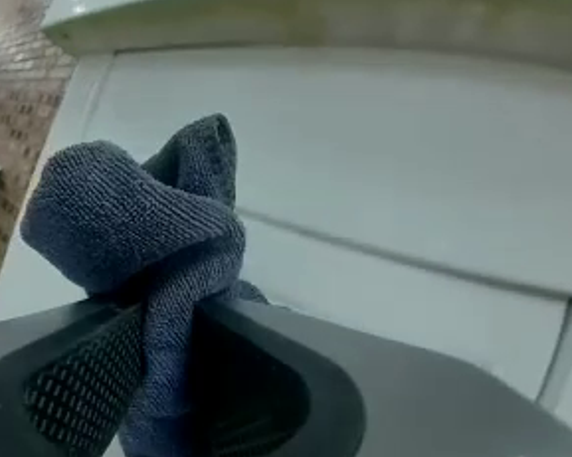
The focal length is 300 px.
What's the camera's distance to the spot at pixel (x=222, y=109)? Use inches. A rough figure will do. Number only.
6
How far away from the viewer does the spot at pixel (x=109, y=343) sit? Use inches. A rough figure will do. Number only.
3
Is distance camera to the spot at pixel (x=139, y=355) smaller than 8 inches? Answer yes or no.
yes
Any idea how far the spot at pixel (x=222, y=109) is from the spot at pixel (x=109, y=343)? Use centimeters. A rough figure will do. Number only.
13
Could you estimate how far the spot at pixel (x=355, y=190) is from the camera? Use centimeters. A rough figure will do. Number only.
15
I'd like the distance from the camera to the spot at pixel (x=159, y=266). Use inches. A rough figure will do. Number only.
4
